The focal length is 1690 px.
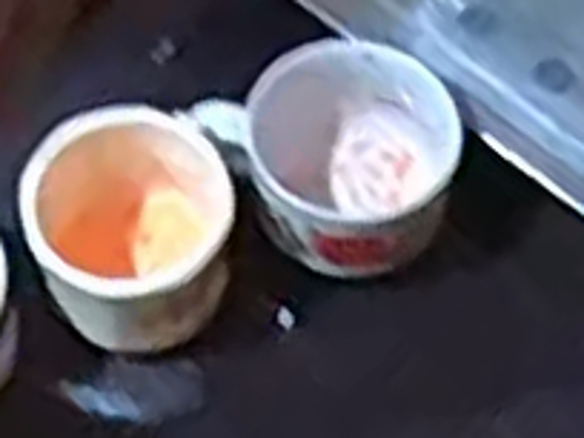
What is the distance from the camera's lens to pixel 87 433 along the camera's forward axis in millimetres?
672

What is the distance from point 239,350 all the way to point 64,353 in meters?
0.07

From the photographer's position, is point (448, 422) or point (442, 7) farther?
point (442, 7)

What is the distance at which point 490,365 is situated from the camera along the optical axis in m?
0.68

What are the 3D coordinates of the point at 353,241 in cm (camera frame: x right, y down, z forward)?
(2.4, 0.9, 65.8)

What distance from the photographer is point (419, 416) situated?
0.68m

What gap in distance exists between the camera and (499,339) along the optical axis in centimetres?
68.3

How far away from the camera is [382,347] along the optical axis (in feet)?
2.25

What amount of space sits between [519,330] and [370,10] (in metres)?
0.17

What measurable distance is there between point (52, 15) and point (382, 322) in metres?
0.33

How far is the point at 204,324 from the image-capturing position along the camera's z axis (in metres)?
0.67

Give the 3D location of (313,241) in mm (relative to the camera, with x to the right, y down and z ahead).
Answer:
(8, 9, 663)

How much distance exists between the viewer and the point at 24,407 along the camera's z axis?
2.187ft

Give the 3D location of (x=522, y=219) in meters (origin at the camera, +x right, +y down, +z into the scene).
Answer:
(0.093, 0.000, 0.682)

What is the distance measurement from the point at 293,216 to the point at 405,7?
14.6 centimetres

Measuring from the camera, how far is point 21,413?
0.67m

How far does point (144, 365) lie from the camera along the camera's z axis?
2.211 feet

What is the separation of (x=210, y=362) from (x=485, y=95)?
6.75 inches

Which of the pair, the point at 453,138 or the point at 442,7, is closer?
the point at 453,138

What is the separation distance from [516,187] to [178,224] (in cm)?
13.8

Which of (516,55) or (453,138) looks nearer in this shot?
(453,138)
